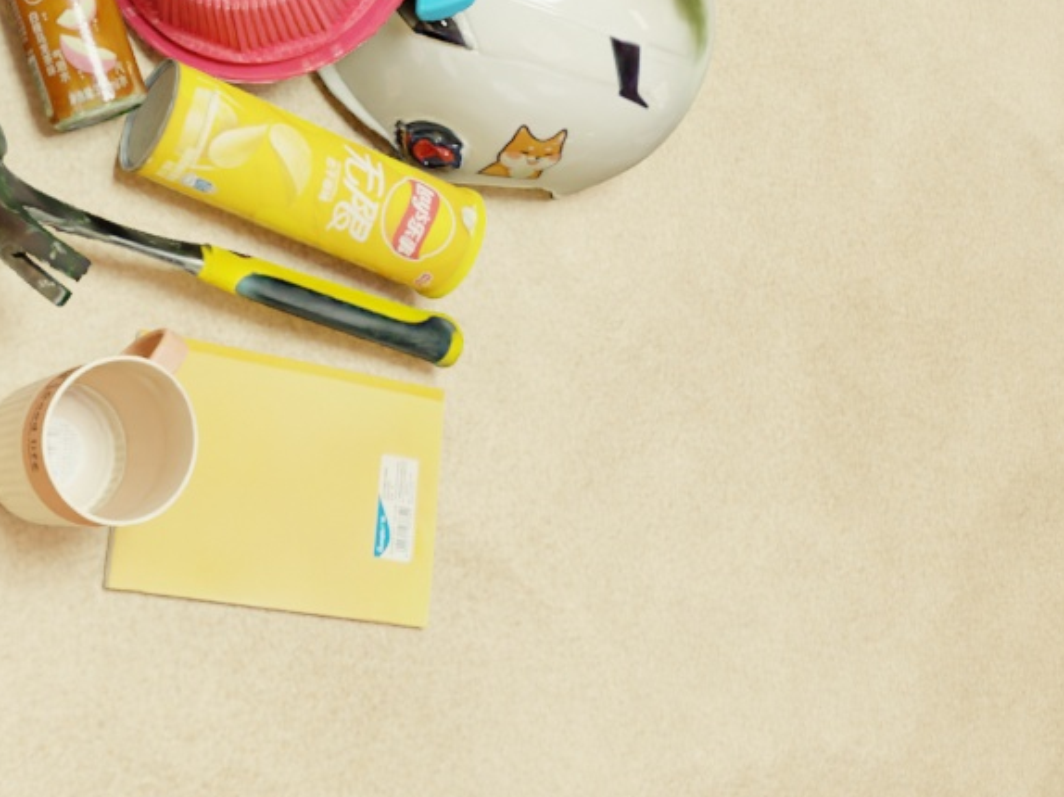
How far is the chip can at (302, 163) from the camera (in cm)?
99.4
